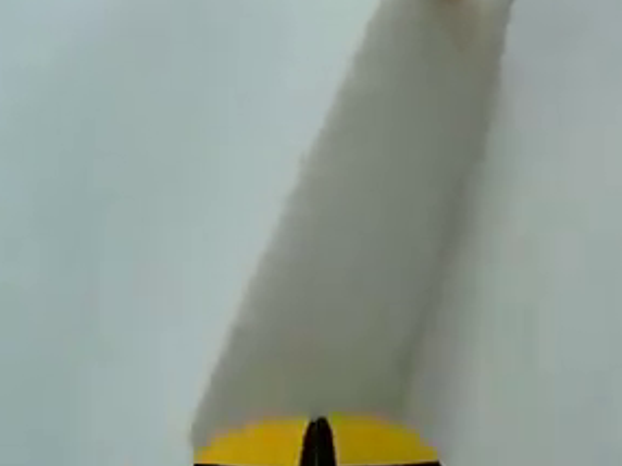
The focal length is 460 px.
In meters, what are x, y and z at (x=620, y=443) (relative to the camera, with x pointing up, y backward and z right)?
(-0.090, -0.145, 0.127)

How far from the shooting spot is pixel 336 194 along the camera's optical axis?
172mm

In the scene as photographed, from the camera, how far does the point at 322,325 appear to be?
0.157 metres

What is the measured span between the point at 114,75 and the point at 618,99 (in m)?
0.253

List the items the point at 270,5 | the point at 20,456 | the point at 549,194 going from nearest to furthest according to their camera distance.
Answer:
the point at 20,456, the point at 549,194, the point at 270,5

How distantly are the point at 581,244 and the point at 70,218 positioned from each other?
21.0cm

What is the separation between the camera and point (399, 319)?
6.26 inches

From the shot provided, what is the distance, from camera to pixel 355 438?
96mm

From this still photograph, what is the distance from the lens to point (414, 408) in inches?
5.92

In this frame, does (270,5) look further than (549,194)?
Yes

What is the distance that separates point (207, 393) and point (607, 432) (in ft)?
0.517

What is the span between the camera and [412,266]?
16.5 cm

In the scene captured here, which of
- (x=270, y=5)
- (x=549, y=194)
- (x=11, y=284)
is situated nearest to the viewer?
(x=11, y=284)

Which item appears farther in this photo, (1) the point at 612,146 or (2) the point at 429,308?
(1) the point at 612,146

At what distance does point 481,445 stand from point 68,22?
0.267 metres

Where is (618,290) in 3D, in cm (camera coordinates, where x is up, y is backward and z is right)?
(-2.7, -16.5, 13.2)

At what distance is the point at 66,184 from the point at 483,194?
0.170m

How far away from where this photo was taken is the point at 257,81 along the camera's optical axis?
18.7 cm

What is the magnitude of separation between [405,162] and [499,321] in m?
0.072

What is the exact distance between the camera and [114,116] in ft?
0.590

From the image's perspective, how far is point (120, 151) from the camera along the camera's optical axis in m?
0.175

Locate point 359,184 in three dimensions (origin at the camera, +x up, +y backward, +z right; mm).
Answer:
(19, -174, 18)

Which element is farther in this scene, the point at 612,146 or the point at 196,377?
the point at 612,146
